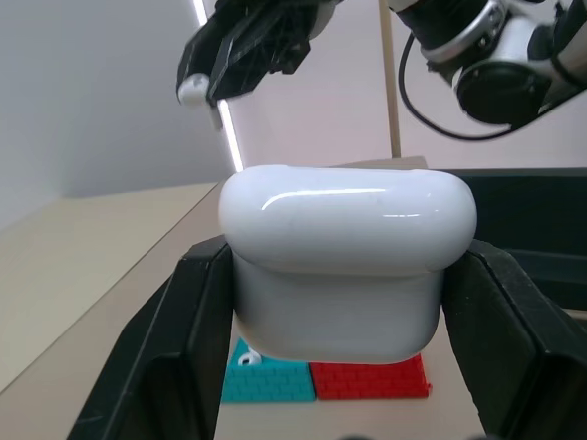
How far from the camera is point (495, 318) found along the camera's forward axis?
0.067 meters

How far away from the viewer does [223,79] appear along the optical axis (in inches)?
6.92

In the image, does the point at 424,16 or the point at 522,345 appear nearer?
the point at 522,345

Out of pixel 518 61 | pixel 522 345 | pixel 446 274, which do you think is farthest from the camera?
pixel 518 61

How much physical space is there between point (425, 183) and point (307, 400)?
0.217 m

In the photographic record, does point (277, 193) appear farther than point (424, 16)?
No

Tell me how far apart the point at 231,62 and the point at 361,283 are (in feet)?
0.434

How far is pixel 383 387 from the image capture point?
0.241 metres

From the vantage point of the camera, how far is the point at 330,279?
0.277ft

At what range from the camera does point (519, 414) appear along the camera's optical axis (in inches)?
2.47

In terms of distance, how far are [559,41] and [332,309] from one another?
0.299m

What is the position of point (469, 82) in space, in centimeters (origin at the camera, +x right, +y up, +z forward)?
(13.6, 10.6, 30.0)

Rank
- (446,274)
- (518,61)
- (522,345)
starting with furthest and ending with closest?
1. (518,61)
2. (446,274)
3. (522,345)

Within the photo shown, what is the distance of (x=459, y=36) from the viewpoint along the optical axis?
286 mm

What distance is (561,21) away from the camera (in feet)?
0.901

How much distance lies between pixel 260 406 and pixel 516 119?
0.948 feet

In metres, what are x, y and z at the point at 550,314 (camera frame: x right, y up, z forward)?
(0.041, -0.015, 0.062)

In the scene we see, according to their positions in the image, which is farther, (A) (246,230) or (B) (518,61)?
(B) (518,61)

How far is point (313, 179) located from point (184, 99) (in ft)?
0.411

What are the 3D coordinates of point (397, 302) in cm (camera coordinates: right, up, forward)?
(2.3, -1.8, 8.5)

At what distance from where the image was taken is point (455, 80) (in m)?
0.317

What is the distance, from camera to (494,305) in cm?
6.8

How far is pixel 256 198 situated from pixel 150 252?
19.23 inches
